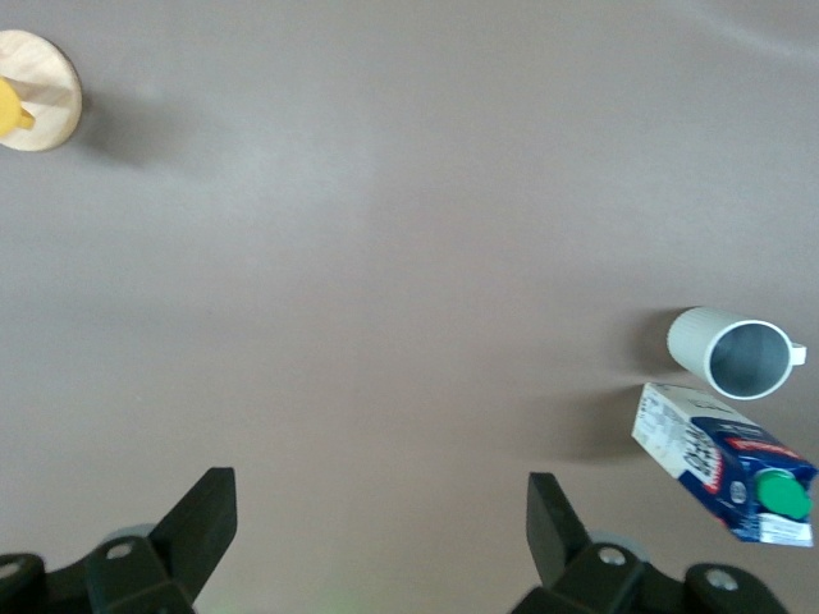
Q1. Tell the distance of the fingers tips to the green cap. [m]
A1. about 0.40 m

